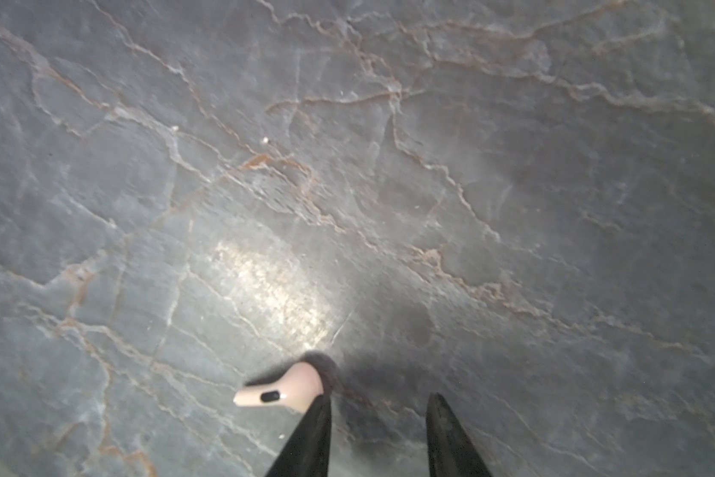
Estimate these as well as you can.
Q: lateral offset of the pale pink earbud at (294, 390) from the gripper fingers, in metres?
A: 0.03 m left
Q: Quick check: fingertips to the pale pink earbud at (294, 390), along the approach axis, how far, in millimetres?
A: About 6 mm
